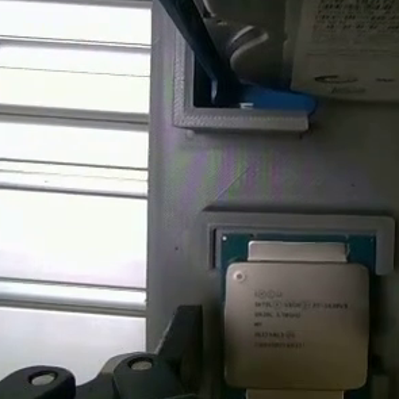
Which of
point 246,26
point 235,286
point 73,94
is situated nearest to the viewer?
point 246,26

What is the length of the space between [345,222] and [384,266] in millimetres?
17

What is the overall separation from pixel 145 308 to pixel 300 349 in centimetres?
5.5

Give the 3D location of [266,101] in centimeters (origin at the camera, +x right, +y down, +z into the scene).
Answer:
(1.9, -2.7, 14.7)

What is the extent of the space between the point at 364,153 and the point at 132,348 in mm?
99

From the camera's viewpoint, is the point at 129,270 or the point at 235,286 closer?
the point at 235,286

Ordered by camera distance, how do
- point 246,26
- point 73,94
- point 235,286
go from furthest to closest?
point 73,94 → point 235,286 → point 246,26

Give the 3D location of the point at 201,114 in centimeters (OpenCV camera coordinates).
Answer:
(0.1, -2.1, 12.8)

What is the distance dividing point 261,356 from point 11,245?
9.2 cm

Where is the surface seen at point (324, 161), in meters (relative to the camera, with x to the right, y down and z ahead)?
(0.039, -0.012, 0.162)

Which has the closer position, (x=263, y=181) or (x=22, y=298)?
(x=263, y=181)

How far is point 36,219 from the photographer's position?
18.5cm

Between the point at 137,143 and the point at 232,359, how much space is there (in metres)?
0.074

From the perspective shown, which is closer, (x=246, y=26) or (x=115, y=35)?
(x=246, y=26)

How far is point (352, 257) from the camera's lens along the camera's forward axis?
6.04 inches

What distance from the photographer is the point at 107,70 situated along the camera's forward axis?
0.580ft

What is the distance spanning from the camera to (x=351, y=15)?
0.228ft

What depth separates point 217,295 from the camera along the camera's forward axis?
0.558 feet

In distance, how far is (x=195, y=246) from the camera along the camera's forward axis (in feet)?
0.558

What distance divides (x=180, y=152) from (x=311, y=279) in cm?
5.6

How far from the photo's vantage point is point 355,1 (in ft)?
0.208

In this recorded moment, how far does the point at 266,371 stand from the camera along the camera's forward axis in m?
0.157

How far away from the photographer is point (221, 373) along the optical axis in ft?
0.537
